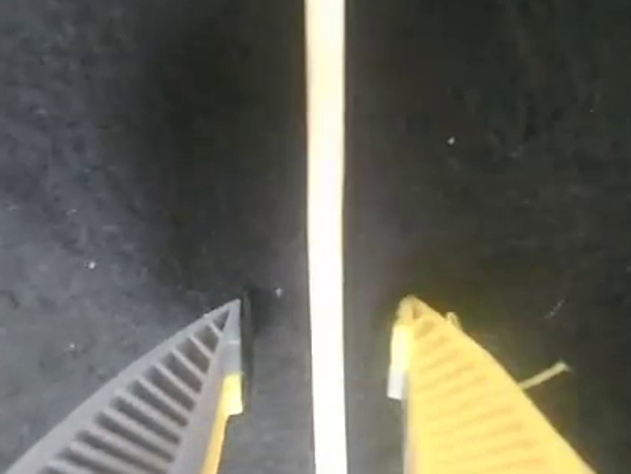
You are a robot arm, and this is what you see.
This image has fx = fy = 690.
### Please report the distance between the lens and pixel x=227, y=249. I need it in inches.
About 5.3 inches.

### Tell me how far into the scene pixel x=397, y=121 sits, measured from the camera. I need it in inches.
The camera is 4.9 inches from pixel x=397, y=121.

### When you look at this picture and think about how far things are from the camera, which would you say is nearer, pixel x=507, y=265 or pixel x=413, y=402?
That's pixel x=413, y=402.

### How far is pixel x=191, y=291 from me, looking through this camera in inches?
Somewhere near 5.4 inches.

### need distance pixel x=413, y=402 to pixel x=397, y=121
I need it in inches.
My estimate is 2.0 inches.

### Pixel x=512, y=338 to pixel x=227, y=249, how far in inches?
Straight line: 2.3 inches.

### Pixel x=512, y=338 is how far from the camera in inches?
The camera is 5.4 inches from pixel x=512, y=338.

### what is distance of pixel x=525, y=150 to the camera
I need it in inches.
Maybe 4.9 inches.

